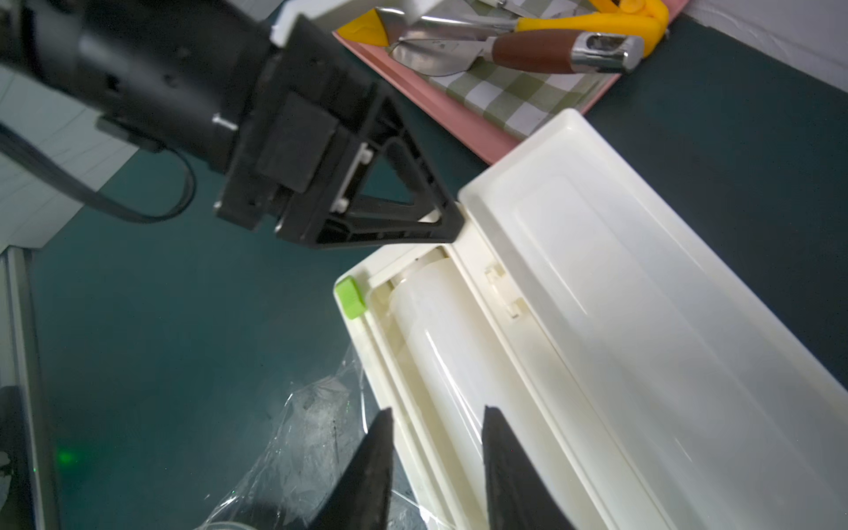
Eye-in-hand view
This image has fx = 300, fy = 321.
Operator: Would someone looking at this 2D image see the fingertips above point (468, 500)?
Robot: yes
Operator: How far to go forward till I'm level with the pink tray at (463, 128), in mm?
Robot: about 243 mm
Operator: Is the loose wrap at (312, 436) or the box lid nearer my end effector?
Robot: the box lid
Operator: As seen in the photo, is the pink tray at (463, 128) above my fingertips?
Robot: yes
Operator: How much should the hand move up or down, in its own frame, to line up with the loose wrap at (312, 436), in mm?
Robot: down 141 mm
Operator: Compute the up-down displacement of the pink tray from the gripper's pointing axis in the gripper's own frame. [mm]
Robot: up 68 mm
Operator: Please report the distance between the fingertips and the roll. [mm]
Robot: about 81 mm
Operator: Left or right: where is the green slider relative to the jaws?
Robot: left
